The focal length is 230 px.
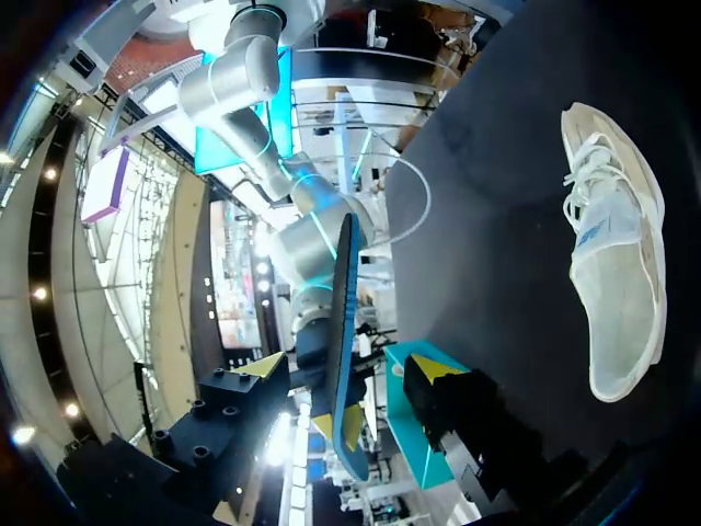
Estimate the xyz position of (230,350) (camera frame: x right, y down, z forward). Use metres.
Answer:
(-3.599, 2.500, 6.142)

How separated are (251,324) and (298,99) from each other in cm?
587.4

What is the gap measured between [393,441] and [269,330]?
573.4 cm

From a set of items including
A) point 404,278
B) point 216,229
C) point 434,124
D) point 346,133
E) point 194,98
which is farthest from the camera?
point 216,229

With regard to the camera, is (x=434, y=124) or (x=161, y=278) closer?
(x=434, y=124)

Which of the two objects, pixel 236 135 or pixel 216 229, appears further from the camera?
pixel 216 229

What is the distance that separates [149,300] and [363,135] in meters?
5.589

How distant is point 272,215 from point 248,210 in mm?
722

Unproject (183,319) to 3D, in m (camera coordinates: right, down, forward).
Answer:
(-4.096, 1.268, 4.613)

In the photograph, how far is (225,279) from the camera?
5974 mm

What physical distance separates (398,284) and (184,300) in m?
5.748

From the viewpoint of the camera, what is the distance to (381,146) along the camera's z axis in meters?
3.242

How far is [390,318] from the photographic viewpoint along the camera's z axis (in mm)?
2585

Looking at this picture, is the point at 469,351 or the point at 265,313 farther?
the point at 265,313

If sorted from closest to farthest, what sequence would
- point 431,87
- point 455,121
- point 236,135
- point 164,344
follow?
point 236,135 → point 455,121 → point 431,87 → point 164,344

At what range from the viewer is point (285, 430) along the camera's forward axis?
5.833 m

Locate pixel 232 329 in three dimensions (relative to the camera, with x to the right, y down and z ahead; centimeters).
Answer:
(-343.1, 180.9, 613.2)

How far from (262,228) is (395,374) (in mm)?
6181

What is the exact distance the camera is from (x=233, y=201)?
582.1cm

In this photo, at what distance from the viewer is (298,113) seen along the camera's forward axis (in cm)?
300.2

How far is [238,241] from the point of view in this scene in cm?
596.5

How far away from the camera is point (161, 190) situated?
3.841 m

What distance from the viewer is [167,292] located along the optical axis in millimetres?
4208
